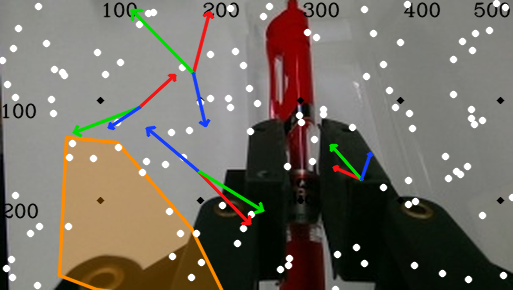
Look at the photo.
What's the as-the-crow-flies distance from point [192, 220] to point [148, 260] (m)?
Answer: 0.03 m
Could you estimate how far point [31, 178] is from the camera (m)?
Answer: 0.21 m
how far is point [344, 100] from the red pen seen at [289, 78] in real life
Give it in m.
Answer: 0.12 m
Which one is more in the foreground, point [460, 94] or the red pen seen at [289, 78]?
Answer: the red pen seen at [289, 78]
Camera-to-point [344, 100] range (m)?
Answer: 0.21 m
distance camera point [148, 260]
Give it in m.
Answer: 0.18 m
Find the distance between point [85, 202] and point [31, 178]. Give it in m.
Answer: 0.04 m
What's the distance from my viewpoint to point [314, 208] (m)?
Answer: 0.09 m
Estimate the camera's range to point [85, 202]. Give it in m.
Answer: 0.20 m
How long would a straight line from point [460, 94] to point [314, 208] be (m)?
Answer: 0.17 m
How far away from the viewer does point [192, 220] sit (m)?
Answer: 0.19 m
